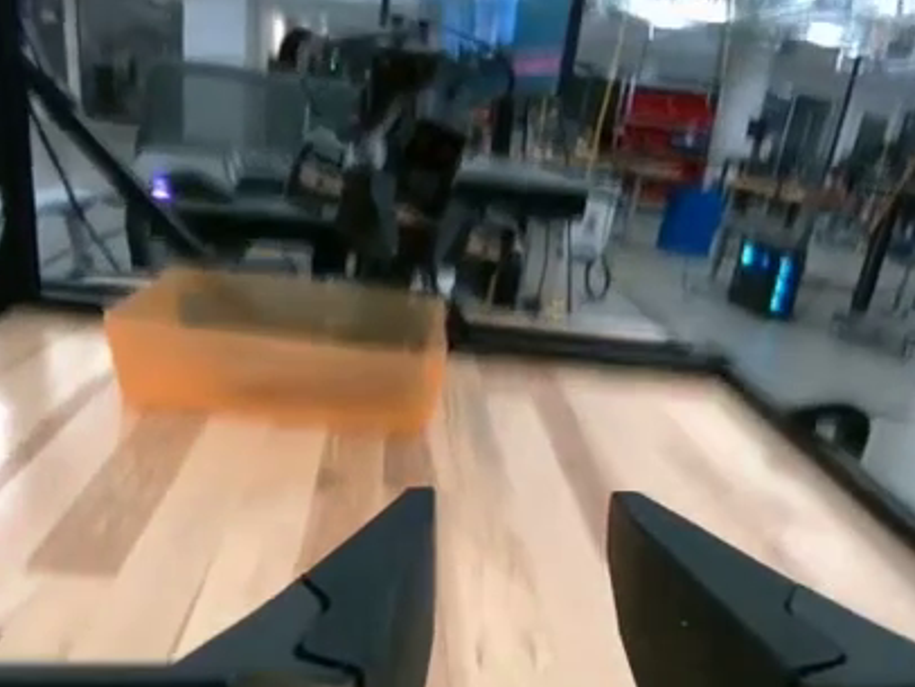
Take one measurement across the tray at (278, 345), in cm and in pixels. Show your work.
True span ≈ 24.7 cm
Opposite edges: (105, 330), (443, 367)
Span in pixels = √((443 - 105)² + (367 - 330)²) = 340 px
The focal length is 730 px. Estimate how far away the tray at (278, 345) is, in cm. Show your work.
Depth = focal length × true span / span in pixels = 730 × 24.7 / 340 = 53.0 cm
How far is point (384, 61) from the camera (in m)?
0.56
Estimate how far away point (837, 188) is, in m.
4.83
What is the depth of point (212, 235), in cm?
104.9
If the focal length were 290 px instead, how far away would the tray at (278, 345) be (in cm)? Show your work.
Depth = focal length × true span / span in pixels = 290 × 24.7 / 340 = 21.1 cm
